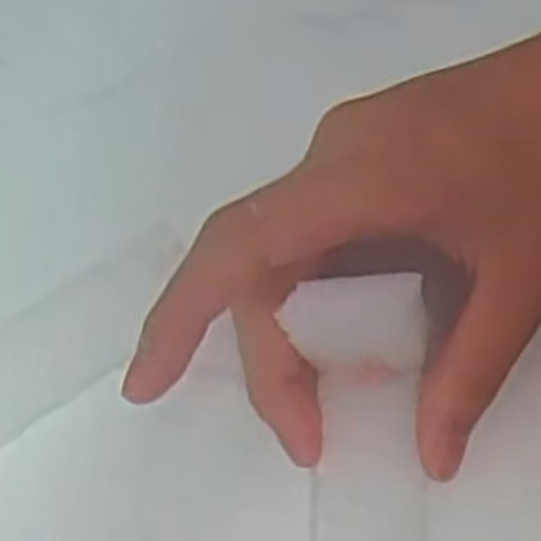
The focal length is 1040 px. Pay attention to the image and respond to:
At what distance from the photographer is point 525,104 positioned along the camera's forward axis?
0.263 m

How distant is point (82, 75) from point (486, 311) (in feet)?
0.536

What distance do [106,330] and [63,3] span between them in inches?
4.80

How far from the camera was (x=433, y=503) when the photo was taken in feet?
0.918

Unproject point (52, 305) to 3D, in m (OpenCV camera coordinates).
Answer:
(-0.063, 0.010, 0.313)

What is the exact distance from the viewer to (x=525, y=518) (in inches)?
11.03

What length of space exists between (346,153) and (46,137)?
129 millimetres

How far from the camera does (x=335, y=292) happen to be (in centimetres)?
23.4

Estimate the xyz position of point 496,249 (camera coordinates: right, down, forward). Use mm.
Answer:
(57, -5, 261)

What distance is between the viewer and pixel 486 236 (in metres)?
0.259

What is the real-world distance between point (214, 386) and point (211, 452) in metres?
0.018

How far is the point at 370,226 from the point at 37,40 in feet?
0.532

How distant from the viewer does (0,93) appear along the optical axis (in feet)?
1.148

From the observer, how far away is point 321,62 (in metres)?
0.345

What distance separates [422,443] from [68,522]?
0.322 feet

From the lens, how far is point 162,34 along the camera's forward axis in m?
0.351

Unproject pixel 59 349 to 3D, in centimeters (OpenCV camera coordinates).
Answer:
(-6.0, 2.2, 30.9)

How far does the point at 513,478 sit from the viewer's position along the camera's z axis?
281 millimetres
